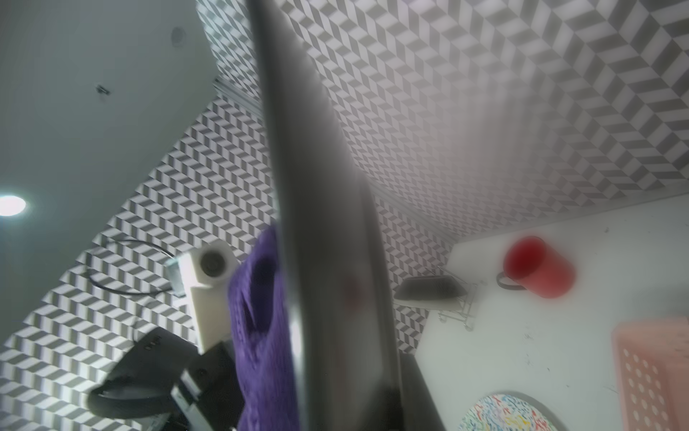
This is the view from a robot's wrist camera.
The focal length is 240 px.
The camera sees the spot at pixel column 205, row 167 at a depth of 0.70 m.
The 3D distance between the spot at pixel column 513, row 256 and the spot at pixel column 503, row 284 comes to 0.10 m.
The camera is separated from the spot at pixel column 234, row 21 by 0.53 m.
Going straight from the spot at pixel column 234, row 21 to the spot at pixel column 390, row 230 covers 0.65 m.
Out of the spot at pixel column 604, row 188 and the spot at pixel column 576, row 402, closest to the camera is the spot at pixel column 576, row 402.
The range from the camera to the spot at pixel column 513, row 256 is 0.49 m.
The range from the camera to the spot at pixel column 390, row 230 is 0.82 m.
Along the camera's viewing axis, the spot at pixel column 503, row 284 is 0.55 m out.
